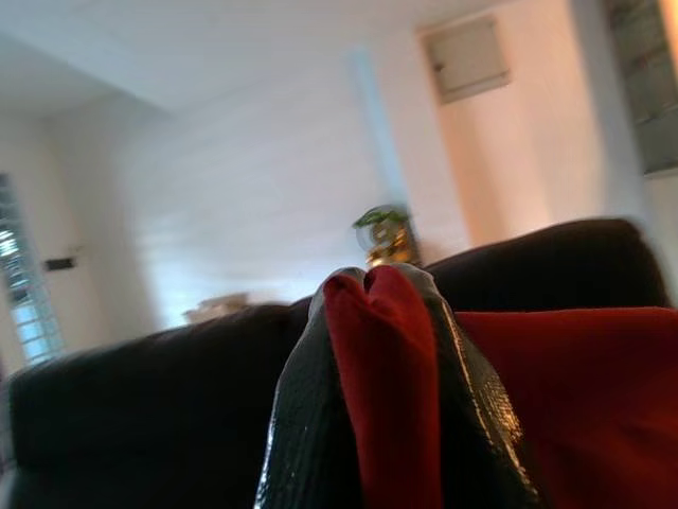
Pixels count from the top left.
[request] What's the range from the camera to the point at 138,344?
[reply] 0.883 metres
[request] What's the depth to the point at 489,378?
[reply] 0.064 metres
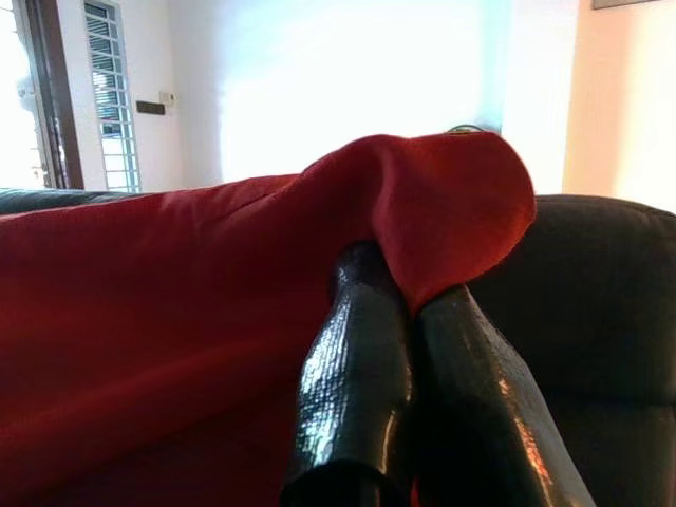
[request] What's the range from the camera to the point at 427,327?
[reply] 0.062 metres
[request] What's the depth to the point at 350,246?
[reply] 0.079 metres
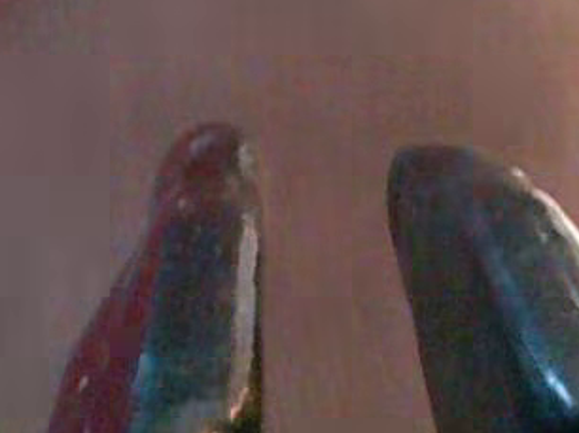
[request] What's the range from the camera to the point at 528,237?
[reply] 0.071 metres
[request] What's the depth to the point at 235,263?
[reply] 0.069 metres
